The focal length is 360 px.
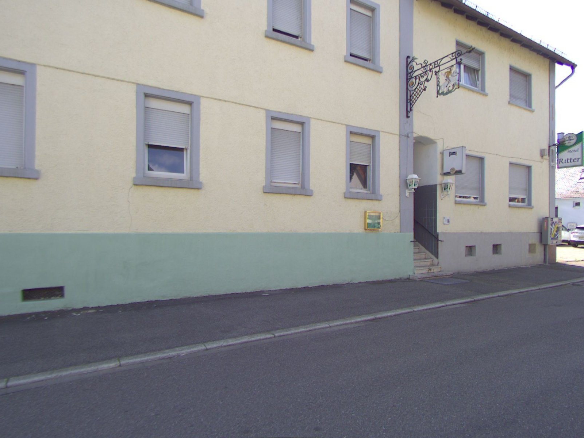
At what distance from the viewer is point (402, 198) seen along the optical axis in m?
10.3

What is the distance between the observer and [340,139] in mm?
9170

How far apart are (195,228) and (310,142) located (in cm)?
344

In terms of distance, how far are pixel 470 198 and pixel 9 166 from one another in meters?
12.4

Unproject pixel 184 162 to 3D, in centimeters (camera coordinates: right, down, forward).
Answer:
(-218, -109, 727)

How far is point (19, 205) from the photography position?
18.7 feet

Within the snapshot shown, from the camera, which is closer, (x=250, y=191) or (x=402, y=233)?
(x=250, y=191)

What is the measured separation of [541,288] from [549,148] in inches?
339

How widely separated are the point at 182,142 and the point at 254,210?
2009 millimetres

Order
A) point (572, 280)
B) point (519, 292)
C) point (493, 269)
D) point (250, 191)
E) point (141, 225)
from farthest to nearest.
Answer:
point (493, 269) → point (572, 280) → point (519, 292) → point (250, 191) → point (141, 225)

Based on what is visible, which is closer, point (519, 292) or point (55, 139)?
point (55, 139)

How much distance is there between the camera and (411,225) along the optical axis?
11.8 metres

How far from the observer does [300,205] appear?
849 cm

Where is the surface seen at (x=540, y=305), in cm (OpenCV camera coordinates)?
(480, 161, 699)

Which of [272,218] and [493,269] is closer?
[272,218]

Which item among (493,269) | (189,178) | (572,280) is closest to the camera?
(189,178)

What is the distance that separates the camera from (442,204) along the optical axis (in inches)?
448

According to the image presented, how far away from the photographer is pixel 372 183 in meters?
9.82

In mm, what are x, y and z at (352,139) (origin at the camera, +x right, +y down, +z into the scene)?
(1598, -2044, 9611)

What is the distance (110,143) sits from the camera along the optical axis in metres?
6.40

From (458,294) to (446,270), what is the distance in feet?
10.1

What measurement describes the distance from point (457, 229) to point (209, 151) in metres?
8.48

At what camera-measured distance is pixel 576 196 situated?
30100 millimetres
